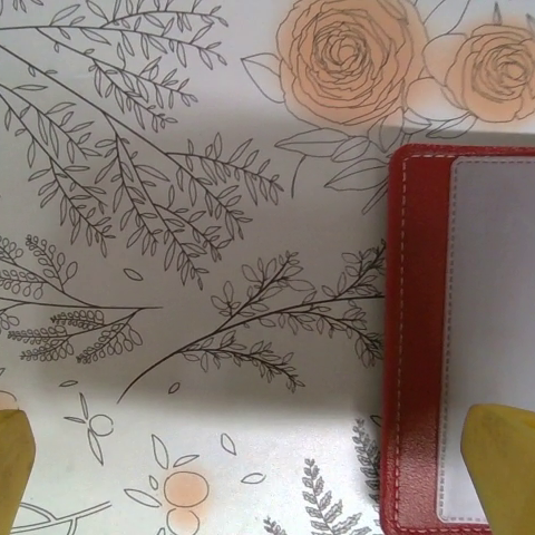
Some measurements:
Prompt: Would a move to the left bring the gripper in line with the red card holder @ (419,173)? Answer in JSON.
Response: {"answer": false}

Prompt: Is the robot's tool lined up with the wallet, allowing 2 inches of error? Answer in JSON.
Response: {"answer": false}

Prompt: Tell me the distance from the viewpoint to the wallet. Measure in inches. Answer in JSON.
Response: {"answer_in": 4.3}

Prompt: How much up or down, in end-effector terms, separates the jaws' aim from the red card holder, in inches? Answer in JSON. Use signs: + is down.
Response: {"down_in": -1.8}

